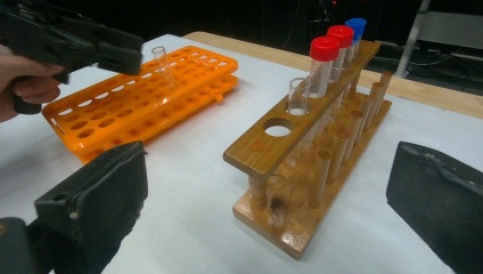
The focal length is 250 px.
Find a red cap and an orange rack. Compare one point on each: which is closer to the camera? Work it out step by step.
Red cap: at (324, 45), depth ≈ 18.1 cm
Orange rack: at (121, 111), depth ≈ 29.1 cm
Comparison: 18.1 < 29.1
Closer: red cap
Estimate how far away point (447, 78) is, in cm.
150.0
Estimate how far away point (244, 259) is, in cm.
19.9
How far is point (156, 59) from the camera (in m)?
0.284
